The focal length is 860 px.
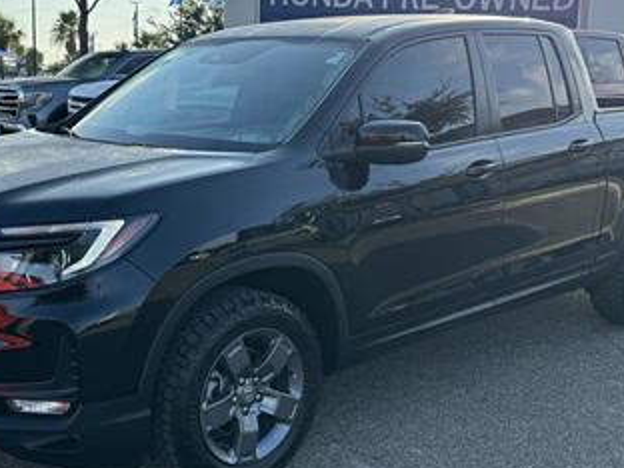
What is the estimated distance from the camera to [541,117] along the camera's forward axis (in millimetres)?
4577

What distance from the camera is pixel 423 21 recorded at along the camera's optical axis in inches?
165

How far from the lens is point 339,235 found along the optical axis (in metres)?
3.45

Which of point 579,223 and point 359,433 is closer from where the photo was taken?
point 359,433

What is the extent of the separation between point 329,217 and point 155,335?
2.91 ft

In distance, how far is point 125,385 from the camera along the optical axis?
2.88m

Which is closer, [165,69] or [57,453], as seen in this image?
[57,453]

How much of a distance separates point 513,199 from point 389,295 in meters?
0.96

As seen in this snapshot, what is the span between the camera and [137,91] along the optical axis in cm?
447

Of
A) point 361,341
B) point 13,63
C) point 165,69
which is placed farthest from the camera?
point 13,63

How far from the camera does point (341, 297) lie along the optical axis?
3500 millimetres

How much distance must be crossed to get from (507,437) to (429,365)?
963mm

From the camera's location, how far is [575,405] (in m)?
4.32

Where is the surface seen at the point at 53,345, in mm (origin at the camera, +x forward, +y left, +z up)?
(2760, 839, -360)

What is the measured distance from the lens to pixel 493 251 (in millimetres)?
4213

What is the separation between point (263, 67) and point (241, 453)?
179 cm

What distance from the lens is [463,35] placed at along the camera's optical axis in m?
4.23

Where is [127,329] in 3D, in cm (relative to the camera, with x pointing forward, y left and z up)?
(283, 61, -32)

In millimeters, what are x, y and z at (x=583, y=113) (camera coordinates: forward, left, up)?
(4870, -1521, 680)

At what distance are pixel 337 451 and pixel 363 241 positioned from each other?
3.09 ft

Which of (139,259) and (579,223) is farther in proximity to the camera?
(579,223)

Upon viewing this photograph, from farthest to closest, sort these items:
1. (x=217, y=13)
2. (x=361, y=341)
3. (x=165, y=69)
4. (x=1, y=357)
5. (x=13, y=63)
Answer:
(x=13, y=63)
(x=217, y=13)
(x=165, y=69)
(x=361, y=341)
(x=1, y=357)

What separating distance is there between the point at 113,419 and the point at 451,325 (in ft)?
6.03
